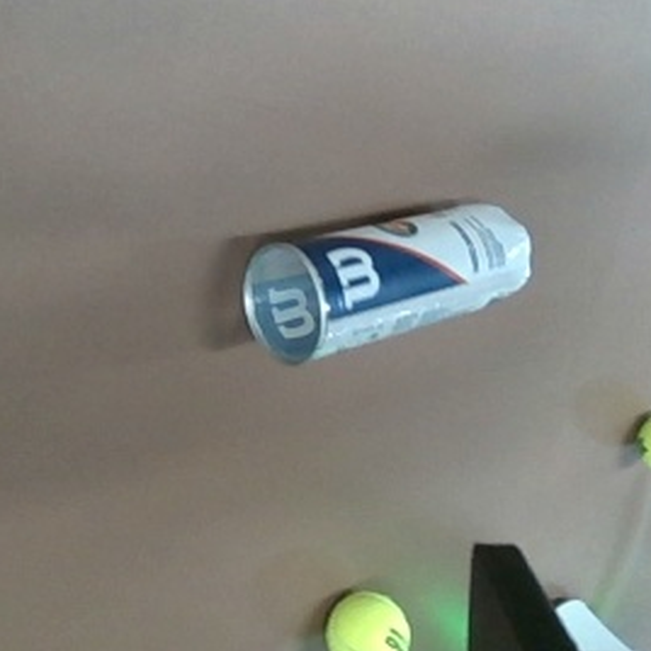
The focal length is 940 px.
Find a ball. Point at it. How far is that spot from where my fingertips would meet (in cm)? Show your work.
Where the fingertips would meet: at (193, 594), depth ≈ 16.4 cm
Ball: at (368, 623), depth ≈ 75.9 cm
Ahead = object depth − fingertip depth = 75.9 − 16.4 = 59.5 cm
Right of the fingertips ≈ 10.3 cm
Down from the fingertips ≈ 24.9 cm
Total distance = √(ahead² + right² + down²) = √(59.5² + 10.3² + 24.9²) = 65.3 cm
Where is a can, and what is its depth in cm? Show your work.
Location: (355, 287)
Opposite edges: (377, 225), (398, 332)
Size in the image = √((398 − 377)² + (332 − 225)²) = 109 px
Real size ≈ 6.8 cm
Depth = focal length × real size / size in the image = 940 × 6.8 / 109 = 58.6 cm
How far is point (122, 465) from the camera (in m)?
0.584
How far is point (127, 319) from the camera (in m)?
0.551
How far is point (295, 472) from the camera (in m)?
0.691
